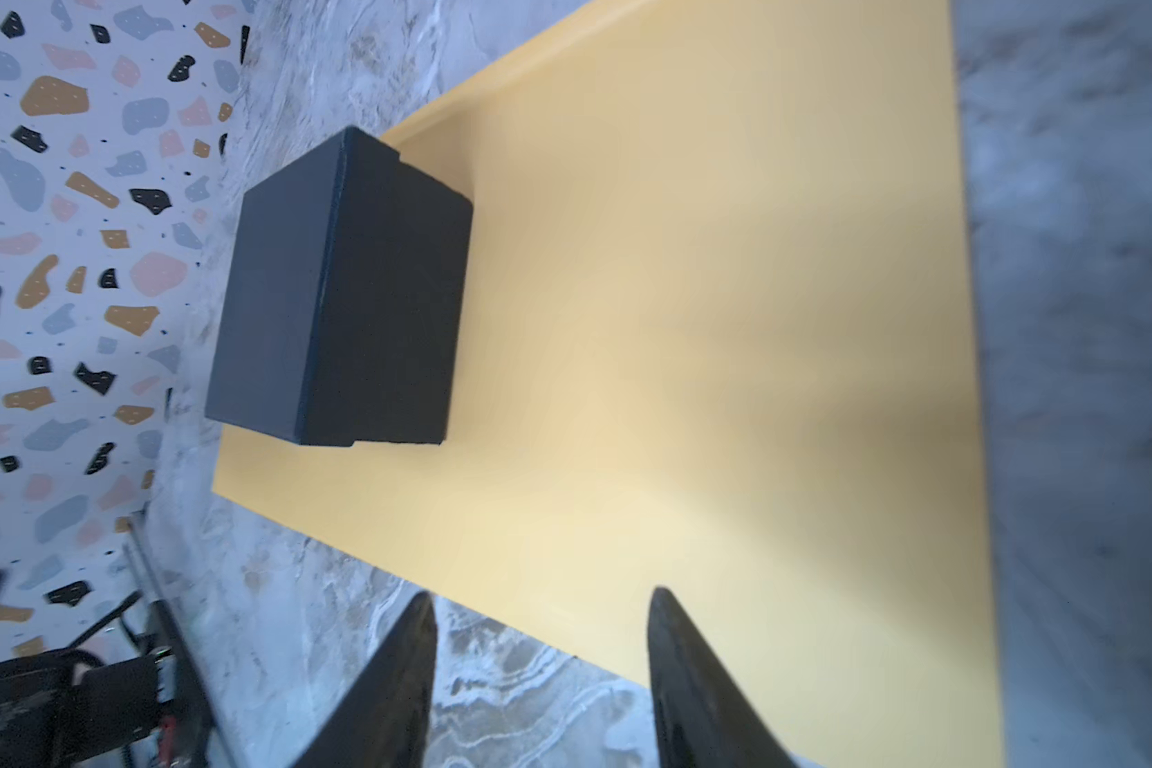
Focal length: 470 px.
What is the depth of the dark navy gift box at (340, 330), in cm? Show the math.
Physical span ≈ 12.8 cm
Edge pixels: (321, 446), (373, 137)
Apparent span = √((373 - 321)² + (446 - 137)²) = 313 px
Distance = focal length · physical span / apparent span = 470 · 12.8 / 313 = 19.2 cm
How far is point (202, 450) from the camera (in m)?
0.498
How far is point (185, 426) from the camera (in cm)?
55.3
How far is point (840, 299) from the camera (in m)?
0.140
